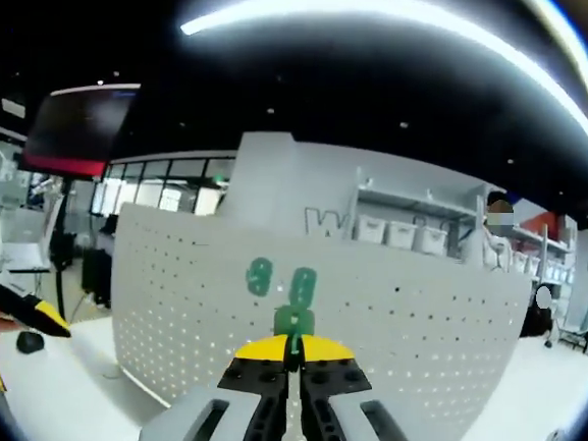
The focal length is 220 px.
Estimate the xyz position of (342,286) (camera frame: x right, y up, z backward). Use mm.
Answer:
(52, -70, -219)

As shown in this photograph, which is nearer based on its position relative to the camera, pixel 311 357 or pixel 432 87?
pixel 311 357

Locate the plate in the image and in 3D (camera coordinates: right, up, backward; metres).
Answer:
(423,311), at (0.146, -0.099, -0.195)

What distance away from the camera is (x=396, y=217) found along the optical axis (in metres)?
2.520

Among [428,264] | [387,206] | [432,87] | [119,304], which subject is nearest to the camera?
[428,264]

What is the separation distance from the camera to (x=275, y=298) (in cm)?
23.2

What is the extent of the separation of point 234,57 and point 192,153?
8.645 feet

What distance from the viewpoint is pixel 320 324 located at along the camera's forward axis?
0.713 feet

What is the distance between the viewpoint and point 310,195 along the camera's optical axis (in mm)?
2840

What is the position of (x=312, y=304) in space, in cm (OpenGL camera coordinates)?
(2.0, -9.1, -22.3)

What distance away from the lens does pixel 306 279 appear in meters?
0.228

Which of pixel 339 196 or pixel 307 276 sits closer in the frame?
pixel 307 276

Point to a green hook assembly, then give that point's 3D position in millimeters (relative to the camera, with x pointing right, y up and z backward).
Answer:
(292, 322), at (-1, -62, -122)

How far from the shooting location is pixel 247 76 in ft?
6.763

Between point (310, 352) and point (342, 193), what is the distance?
9.171 ft

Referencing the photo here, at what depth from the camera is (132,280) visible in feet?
0.942

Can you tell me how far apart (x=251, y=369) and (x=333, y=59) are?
2308 mm

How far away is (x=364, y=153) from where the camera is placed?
2839mm

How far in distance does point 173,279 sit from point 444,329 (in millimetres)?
363
